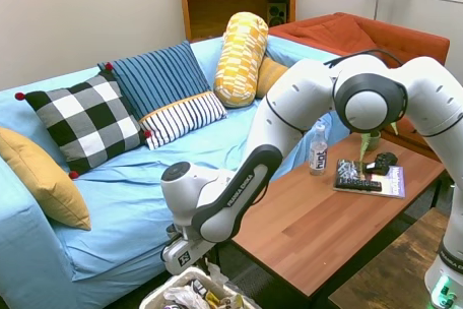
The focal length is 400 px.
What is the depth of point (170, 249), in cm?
93.5
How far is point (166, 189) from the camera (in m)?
0.870
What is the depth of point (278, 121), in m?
0.763
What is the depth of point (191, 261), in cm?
98.4
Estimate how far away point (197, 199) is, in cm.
89.8
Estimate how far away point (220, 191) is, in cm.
85.2
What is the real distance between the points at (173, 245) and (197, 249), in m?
0.069
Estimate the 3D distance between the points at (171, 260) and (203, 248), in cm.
9.4
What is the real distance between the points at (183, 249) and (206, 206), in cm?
19.0
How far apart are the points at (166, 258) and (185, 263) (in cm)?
5.3
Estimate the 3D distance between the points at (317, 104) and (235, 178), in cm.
21.4
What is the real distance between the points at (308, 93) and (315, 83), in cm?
2.1
